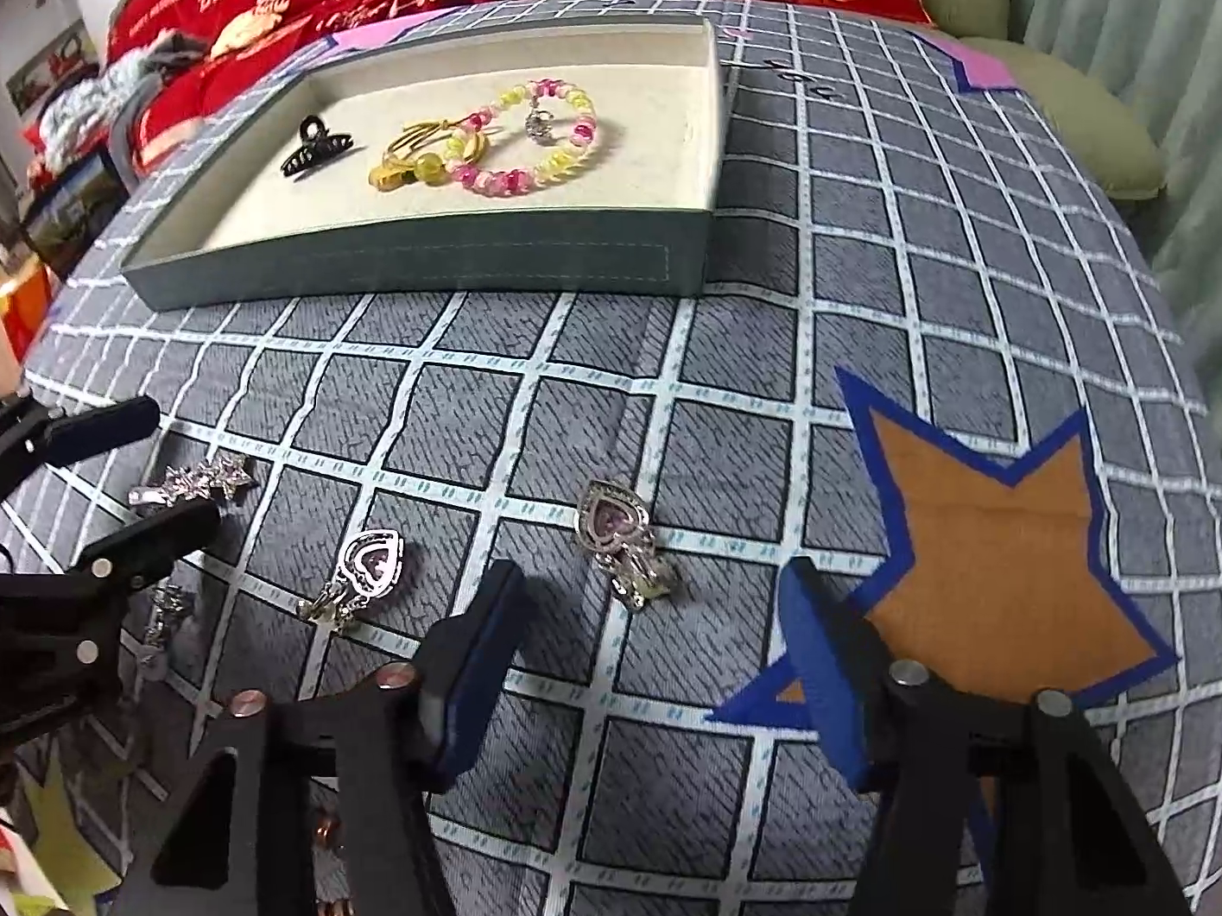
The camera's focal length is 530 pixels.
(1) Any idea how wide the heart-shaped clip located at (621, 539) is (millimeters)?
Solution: The heart-shaped clip located at (621, 539) measures 16 millimeters across.
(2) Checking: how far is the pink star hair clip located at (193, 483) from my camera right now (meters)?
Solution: The distance between the lens and the pink star hair clip located at (193, 483) is 0.137 meters.
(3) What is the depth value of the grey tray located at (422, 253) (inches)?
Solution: The grey tray located at (422, 253) sits 6.1 inches from the camera.
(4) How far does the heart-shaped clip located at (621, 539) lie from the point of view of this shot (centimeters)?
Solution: The camera is separated from the heart-shaped clip located at (621, 539) by 12.9 centimeters.
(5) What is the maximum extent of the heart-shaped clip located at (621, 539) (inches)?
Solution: A ruler laid along the heart-shaped clip located at (621, 539) would read about 1.3 inches.
